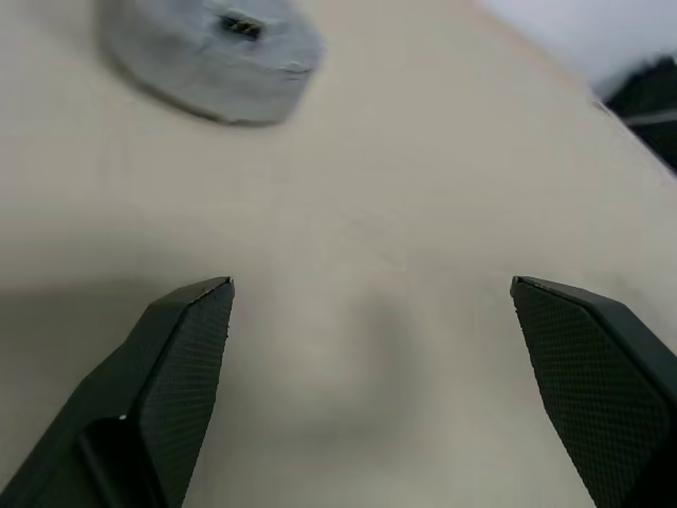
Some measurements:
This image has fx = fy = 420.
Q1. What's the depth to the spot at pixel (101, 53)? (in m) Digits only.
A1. 0.142

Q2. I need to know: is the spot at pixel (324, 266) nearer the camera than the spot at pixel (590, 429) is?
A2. No.

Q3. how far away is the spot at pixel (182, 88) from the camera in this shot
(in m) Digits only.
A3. 0.147

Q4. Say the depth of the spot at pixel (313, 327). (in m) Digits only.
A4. 0.129

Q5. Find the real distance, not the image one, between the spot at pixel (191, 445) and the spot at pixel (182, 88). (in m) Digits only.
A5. 0.123

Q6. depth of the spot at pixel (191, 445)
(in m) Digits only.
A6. 0.071

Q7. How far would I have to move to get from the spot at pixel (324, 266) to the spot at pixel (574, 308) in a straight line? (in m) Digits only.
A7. 0.086

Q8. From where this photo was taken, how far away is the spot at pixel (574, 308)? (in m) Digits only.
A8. 0.077

